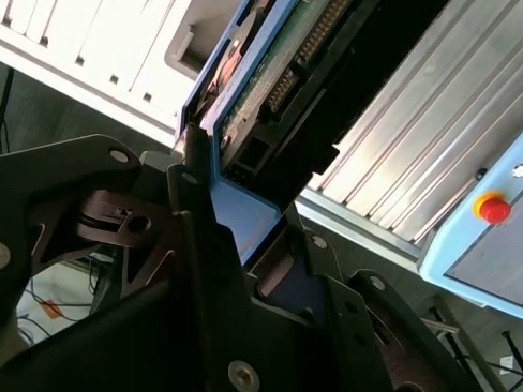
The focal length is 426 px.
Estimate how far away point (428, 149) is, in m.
0.501
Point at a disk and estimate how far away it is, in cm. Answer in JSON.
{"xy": [289, 70], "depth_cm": 11.8}
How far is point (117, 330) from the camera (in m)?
0.070
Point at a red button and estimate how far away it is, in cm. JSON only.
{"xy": [493, 208], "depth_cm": 47.5}
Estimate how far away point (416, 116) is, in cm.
48.0
